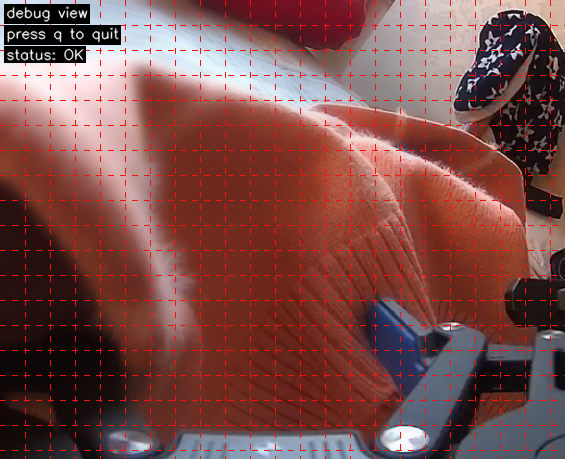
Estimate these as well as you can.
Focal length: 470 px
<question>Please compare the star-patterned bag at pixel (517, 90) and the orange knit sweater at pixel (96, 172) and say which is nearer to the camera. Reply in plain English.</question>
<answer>Out of the star-patterned bag at pixel (517, 90) and the orange knit sweater at pixel (96, 172), closest to the camera is the orange knit sweater.</answer>
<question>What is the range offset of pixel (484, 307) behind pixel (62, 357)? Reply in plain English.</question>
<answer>From the camera, pixel (484, 307) is more distant than pixel (62, 357) by 13.0 centimeters.</answer>
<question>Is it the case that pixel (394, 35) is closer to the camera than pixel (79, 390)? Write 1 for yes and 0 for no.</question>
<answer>0</answer>
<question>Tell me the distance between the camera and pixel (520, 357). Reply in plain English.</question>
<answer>Pixel (520, 357) has a depth from the camera of 9.0 centimeters.</answer>
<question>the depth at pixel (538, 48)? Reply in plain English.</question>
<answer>The distance between the camera and pixel (538, 48) comes out to 106.4 centimeters.</answer>
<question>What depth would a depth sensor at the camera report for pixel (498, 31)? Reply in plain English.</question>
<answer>Measured from the camera, pixel (498, 31) is 114.0 centimeters away.</answer>
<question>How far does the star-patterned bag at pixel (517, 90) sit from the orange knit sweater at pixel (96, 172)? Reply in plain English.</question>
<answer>Going straight from the orange knit sweater at pixel (96, 172) to the star-patterned bag at pixel (517, 90) covers 128.7 centimeters.</answer>
